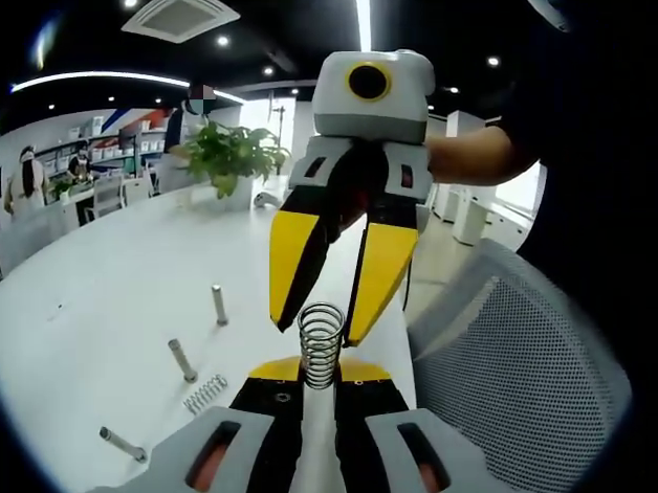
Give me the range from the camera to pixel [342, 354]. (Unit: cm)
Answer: 23.3 centimeters.
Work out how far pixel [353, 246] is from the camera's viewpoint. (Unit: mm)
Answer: The depth is 530 millimeters.
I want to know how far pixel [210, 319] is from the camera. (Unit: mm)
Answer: Close to 254 millimeters.
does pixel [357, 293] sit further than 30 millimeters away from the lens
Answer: Yes
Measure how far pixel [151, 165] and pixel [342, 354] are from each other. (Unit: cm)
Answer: Around 521.5 centimeters, point to point.
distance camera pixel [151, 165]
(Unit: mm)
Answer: It's 3336 millimeters away.
